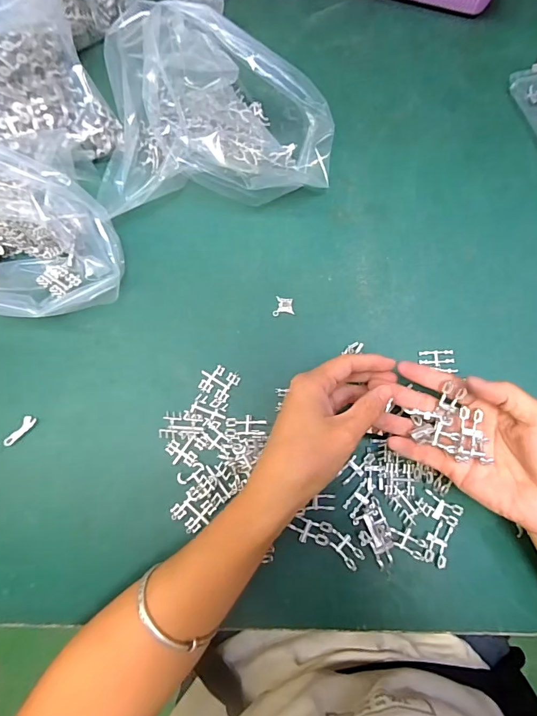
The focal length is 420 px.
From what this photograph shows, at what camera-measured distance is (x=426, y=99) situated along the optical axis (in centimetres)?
42.3

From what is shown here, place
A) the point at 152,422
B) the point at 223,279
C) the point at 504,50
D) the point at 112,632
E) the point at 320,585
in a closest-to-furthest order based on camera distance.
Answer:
the point at 112,632, the point at 320,585, the point at 152,422, the point at 223,279, the point at 504,50

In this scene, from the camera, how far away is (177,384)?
0.350 metres

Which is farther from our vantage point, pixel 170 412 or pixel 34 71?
pixel 34 71

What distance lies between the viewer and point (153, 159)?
386 millimetres

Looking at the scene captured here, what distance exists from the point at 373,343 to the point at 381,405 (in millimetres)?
91

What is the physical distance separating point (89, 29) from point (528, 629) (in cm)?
65.0

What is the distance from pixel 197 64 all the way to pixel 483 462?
0.365 m

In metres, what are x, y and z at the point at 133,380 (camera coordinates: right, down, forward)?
(-0.109, 0.019, 0.353)

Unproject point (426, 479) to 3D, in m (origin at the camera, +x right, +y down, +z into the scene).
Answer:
(0.127, 0.098, 0.320)

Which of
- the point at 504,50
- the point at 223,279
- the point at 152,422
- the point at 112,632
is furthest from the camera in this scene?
the point at 504,50

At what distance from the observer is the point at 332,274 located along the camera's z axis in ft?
1.232

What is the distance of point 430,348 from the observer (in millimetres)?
353

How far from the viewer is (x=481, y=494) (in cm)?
27.0

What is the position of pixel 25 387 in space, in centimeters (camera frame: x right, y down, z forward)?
(-19.3, 2.5, 35.4)

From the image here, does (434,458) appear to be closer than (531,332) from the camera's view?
Yes

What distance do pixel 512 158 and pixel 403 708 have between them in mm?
470

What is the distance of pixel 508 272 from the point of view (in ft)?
1.225

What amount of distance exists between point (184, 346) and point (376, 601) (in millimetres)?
252

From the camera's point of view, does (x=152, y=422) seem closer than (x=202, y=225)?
Yes

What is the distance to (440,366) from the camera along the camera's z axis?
1.136ft

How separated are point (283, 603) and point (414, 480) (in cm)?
13.6

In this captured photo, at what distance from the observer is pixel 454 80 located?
0.428 m
